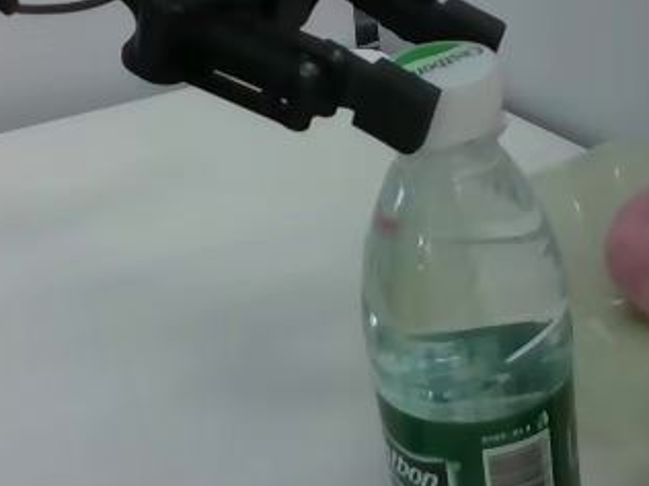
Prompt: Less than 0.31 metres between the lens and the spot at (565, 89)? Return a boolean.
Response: False

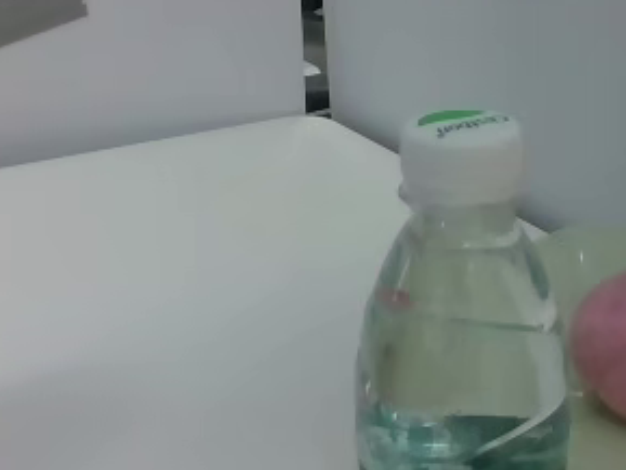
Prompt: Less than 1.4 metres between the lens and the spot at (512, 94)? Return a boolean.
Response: True

